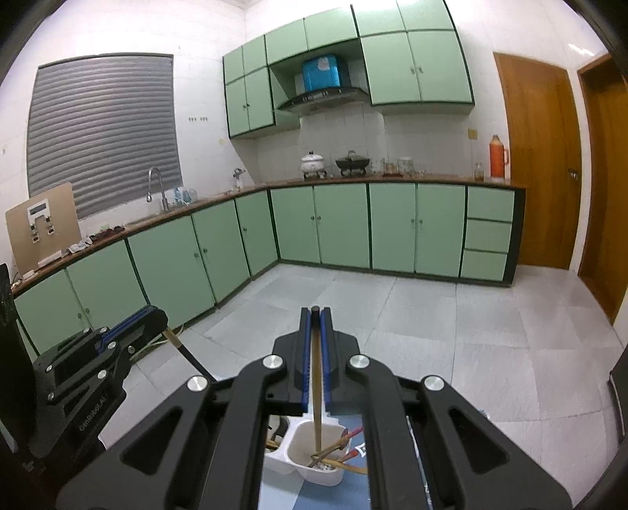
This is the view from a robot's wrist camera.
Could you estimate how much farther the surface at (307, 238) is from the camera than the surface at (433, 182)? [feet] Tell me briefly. The depth of the surface at (307, 238) exceeds that of the surface at (433, 182) by 2.3 feet.
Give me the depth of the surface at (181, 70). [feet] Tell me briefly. The distance between the lens and the surface at (181, 70) is 5.1 feet.
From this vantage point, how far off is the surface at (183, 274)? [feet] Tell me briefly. The estimated depth of the surface at (183, 274) from the camera is 4.7 feet.
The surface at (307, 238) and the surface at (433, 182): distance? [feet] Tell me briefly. The surface at (307, 238) and the surface at (433, 182) sit about 3.9 feet from each other.
